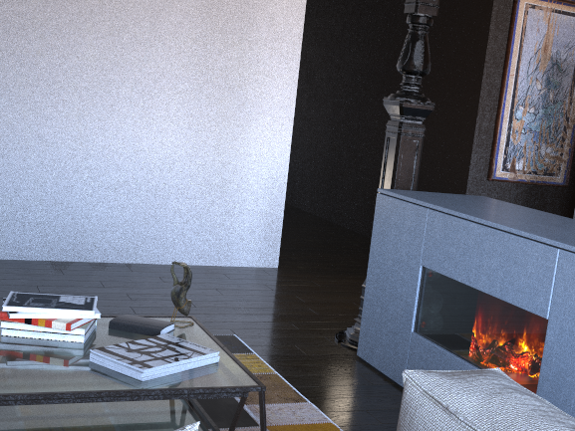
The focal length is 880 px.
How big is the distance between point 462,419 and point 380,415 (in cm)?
184

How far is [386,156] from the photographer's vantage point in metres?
4.50

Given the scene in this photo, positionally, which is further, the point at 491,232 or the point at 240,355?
the point at 240,355

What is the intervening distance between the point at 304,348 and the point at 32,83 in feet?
8.28

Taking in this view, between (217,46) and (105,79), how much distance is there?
2.53ft

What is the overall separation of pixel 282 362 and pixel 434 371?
7.19ft

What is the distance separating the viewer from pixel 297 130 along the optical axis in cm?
1016

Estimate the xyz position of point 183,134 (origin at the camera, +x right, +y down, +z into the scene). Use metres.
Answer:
(-0.68, -0.53, 5.98)

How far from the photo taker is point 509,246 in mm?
3185

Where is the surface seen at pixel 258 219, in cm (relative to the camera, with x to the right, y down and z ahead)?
(-20, 3, 627)

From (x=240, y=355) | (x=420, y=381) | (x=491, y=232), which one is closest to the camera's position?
(x=420, y=381)

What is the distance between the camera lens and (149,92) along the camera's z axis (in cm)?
586

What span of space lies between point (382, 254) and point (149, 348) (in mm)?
1725

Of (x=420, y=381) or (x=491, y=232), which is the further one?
(x=491, y=232)

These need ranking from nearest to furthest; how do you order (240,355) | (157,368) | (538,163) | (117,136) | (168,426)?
(157,368) < (168,426) < (240,355) < (117,136) < (538,163)

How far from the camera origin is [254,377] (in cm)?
253

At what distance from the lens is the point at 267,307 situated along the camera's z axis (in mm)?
5155

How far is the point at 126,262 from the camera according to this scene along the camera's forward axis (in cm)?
598

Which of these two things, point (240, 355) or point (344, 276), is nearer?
point (240, 355)

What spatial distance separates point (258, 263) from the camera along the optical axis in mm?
6327

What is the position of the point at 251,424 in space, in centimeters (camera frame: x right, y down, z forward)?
(-13, 78, 325)

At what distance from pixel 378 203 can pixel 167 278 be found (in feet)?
6.41

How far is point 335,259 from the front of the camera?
6.99 m
